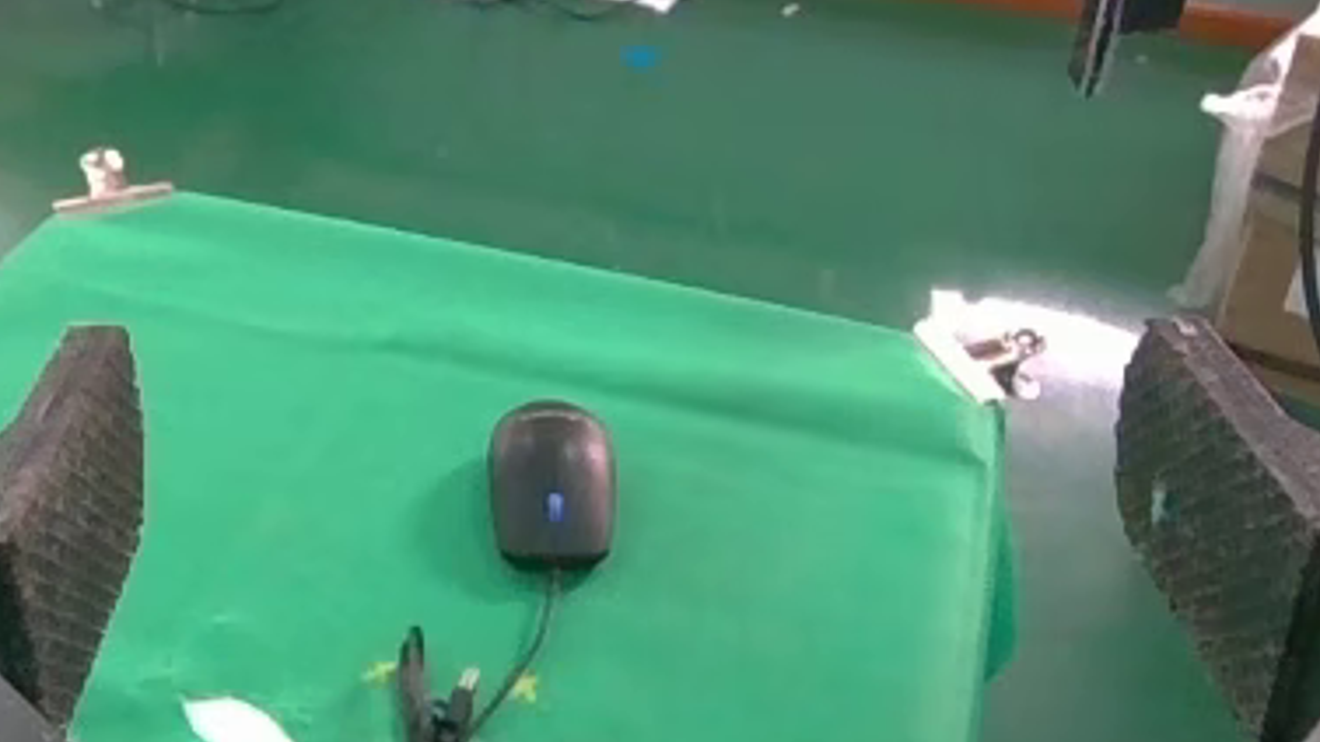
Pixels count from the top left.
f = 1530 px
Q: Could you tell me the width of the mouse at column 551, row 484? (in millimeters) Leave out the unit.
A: 58
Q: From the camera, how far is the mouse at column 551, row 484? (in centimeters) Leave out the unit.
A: 70.2
